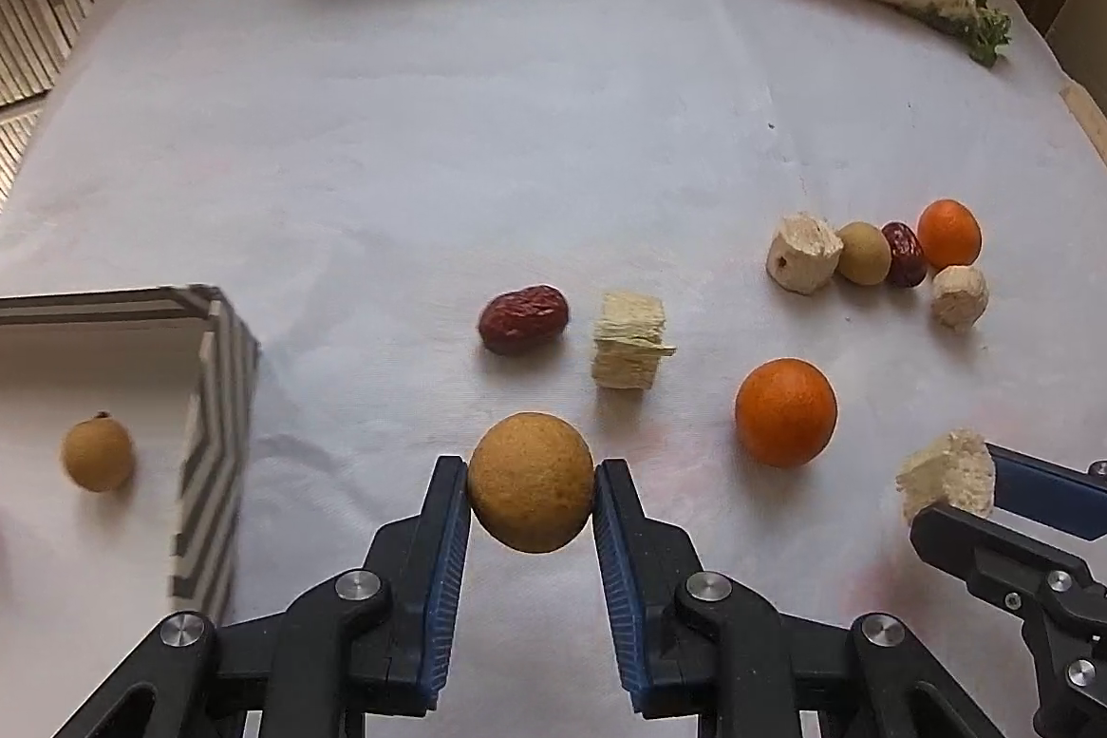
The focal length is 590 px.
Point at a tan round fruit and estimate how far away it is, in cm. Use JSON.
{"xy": [533, 466], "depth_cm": 10.7}
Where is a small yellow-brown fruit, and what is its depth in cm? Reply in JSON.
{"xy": [95, 449], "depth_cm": 13.9}
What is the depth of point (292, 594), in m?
0.146
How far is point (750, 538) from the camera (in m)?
0.160
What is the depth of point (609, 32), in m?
0.269
